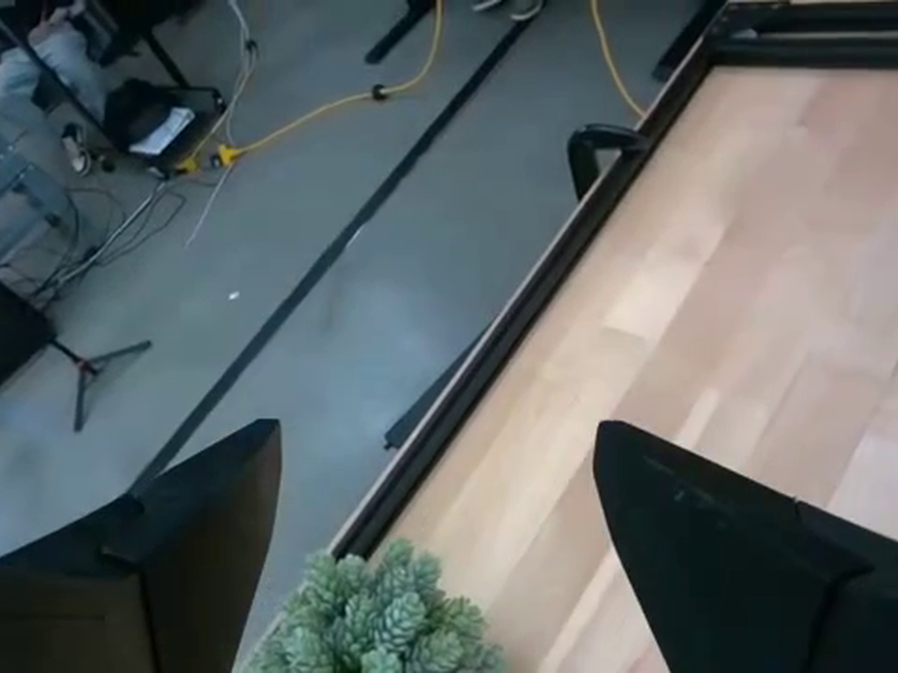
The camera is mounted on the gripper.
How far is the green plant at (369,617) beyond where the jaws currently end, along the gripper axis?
5.9 inches
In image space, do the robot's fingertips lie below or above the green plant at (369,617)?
Above
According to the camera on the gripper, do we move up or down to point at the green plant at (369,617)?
Down
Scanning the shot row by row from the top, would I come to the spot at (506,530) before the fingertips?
No
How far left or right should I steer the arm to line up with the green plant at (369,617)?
0.3 inches left
